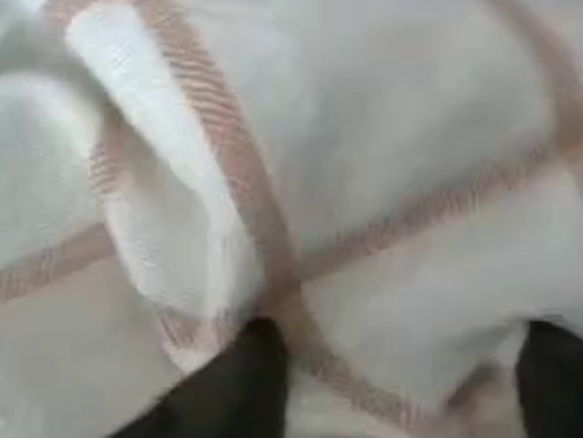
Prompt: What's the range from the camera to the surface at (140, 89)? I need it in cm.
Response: It's 10.6 cm away.

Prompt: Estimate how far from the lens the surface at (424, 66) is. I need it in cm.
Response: Approximately 11.0 cm.

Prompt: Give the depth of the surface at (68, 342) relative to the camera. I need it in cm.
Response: The surface at (68, 342) sits about 11.2 cm away.

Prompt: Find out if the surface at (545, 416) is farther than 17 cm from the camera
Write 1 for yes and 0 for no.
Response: 0

